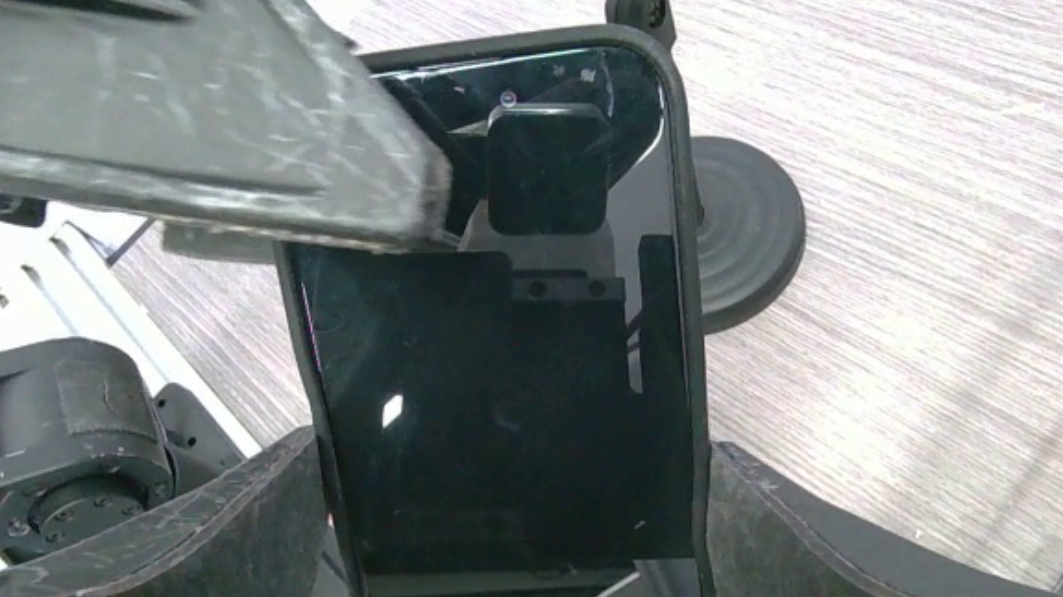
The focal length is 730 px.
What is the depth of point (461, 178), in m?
0.12
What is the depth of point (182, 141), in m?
0.09
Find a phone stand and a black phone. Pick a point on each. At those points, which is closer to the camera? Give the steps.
Phone stand: at (751, 204), depth: about 35.3 cm
Black phone: at (503, 385), depth: about 13.1 cm
Comparison: 13.1 < 35.3
Closer to the camera: black phone
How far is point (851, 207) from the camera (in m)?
0.35
